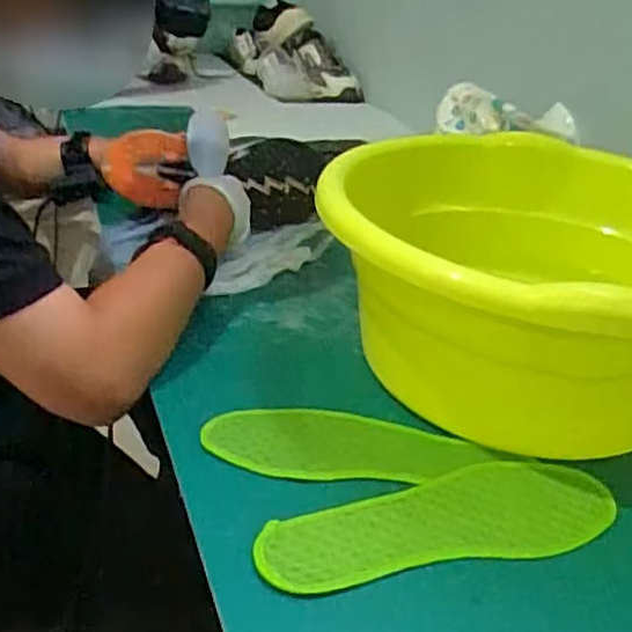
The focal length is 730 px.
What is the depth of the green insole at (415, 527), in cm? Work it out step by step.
Edges: (253, 555), (614, 497)
True size ≈ 25.1 cm
Apparent size = √((614 − 253)² + (555 − 497)²) = 366 px
Depth = focal length × true size ÷ apparent size = 730 × 25.1 ÷ 366 = 50.1 cm
